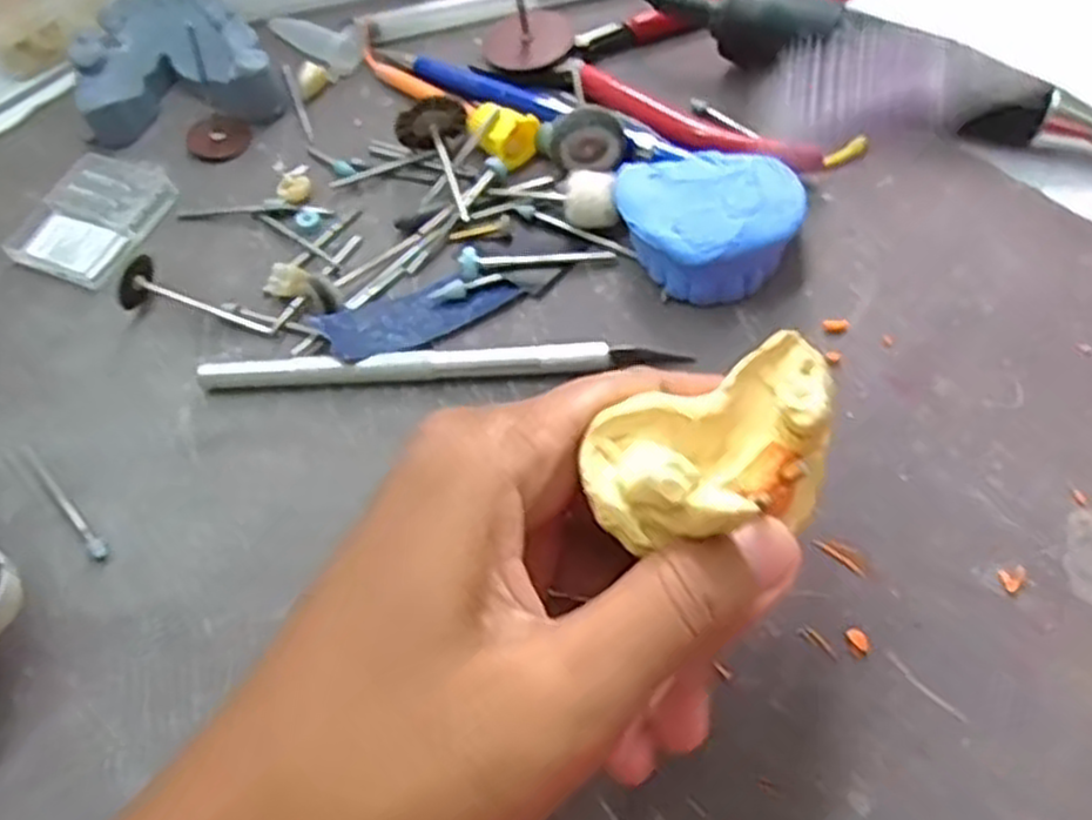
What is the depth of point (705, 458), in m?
0.165
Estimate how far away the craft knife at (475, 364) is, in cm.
25.8
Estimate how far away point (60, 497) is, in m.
0.239
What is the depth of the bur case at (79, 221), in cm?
29.3
